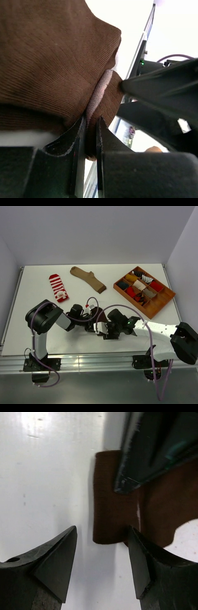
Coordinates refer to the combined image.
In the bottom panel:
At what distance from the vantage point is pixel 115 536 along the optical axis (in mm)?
156

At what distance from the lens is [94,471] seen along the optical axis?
0.476ft

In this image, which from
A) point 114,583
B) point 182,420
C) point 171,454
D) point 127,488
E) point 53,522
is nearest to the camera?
point 182,420

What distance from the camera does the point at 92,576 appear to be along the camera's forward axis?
0.630 ft

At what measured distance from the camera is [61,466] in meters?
0.151

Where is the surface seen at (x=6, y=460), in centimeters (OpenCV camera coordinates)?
(-8.1, -4.4, 14.4)

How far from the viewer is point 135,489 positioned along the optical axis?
0.141 meters

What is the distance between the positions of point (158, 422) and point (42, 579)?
112 mm

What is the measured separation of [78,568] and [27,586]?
0.129 metres

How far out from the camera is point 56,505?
0.161 metres

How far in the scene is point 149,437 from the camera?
0.106m

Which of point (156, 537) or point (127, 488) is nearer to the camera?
point (127, 488)

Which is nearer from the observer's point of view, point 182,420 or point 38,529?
point 182,420

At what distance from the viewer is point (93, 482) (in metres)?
0.146

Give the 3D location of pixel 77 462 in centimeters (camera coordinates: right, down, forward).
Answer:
(-2.0, -4.5, 15.2)

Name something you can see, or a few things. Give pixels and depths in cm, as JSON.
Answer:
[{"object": "brown sock", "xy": [112, 511], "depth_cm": 15.1}]

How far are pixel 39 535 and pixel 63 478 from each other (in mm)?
64

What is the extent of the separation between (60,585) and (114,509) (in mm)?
78
